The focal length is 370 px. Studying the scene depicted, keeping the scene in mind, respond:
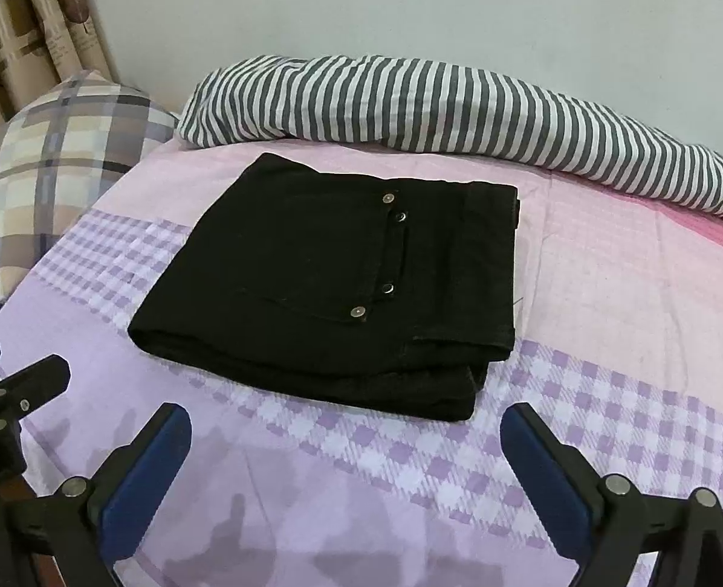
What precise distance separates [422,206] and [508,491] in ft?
0.677

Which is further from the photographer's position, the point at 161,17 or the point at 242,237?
the point at 161,17

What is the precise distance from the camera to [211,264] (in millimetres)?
277

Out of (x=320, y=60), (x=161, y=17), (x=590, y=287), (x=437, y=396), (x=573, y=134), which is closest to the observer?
(x=437, y=396)

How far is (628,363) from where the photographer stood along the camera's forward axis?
0.224 m

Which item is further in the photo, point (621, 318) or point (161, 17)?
point (161, 17)

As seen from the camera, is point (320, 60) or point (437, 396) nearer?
point (437, 396)

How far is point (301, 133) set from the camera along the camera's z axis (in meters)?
0.425

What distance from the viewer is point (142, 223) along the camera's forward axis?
38.4cm

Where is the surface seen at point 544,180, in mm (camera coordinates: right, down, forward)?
(215, -130, 379)

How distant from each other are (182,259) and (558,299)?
310 mm

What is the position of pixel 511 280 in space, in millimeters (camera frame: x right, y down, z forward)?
(92, -8, 213)

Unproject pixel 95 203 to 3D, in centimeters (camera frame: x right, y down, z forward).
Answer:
(-40.2, -13.9, 44.5)

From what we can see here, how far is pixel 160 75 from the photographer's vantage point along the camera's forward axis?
67.3 cm

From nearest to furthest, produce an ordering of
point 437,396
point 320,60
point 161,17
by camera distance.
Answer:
point 437,396 < point 320,60 < point 161,17

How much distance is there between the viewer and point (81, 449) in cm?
20.8

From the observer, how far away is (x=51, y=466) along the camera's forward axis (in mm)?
193

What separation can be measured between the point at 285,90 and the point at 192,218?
0.195m

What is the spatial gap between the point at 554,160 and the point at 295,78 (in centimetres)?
32.6

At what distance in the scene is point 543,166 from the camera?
1.278 ft

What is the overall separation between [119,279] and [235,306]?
0.596 feet

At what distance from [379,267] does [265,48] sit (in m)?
0.564

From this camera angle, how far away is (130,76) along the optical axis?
27.62 inches
